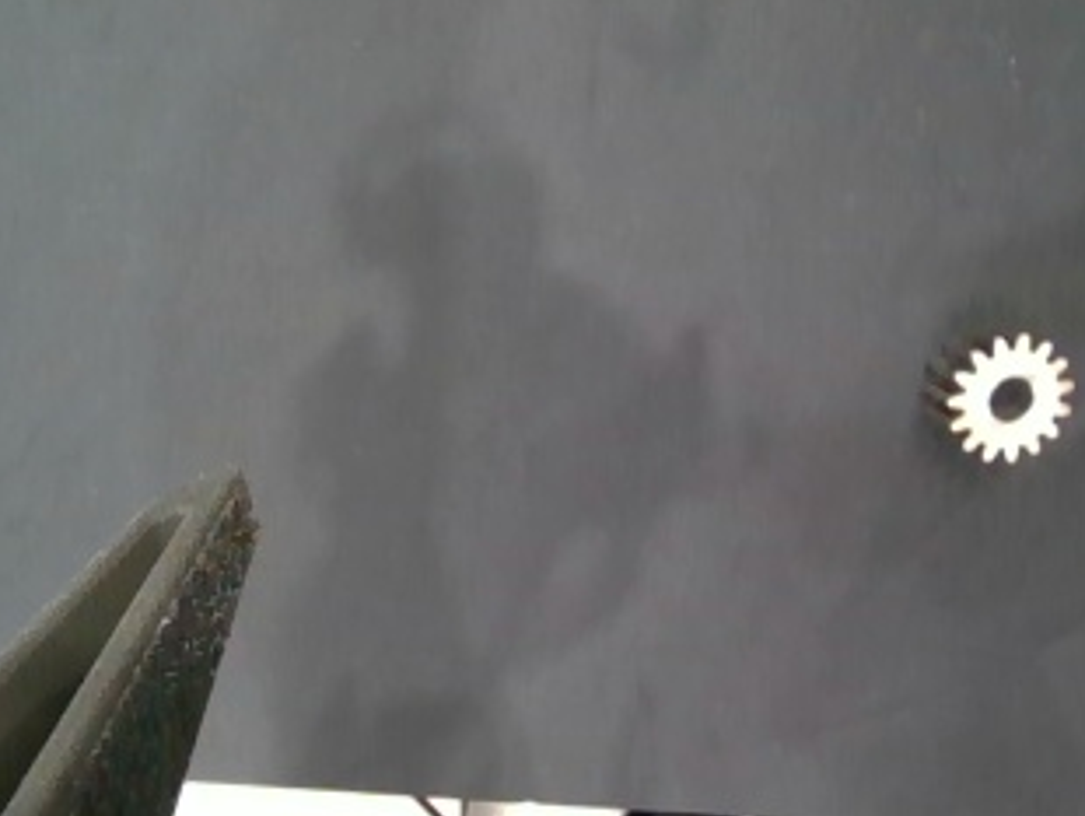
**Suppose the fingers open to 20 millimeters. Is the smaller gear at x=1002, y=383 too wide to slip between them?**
yep

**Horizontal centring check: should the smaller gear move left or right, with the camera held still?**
left

